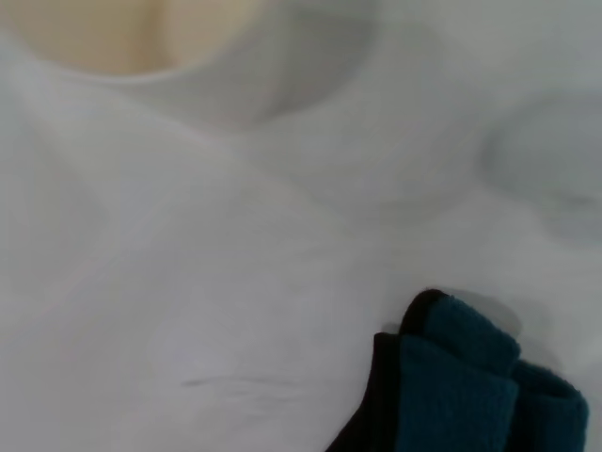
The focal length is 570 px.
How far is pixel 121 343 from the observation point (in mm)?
226

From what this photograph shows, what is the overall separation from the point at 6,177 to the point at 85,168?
0.109ft

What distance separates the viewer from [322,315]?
21.8 cm

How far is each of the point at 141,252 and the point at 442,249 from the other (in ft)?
0.384

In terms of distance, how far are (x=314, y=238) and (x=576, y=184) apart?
0.317 ft

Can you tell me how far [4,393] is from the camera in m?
0.235

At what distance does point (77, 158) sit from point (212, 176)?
5.5 centimetres

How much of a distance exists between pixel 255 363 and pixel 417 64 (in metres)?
0.129

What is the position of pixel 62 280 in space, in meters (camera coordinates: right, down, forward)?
(-0.098, 0.021, 0.229)

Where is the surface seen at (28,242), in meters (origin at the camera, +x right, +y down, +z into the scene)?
(-0.112, 0.006, 0.231)

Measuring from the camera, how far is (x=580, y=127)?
0.676ft

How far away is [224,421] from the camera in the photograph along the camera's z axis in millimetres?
223

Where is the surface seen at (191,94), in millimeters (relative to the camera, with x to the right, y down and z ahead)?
(-44, -50, 217)

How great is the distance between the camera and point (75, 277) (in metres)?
0.229

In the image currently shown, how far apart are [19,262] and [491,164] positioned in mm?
188

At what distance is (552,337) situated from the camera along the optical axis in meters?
0.209

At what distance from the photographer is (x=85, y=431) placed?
0.743 feet

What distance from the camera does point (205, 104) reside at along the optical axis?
0.713ft
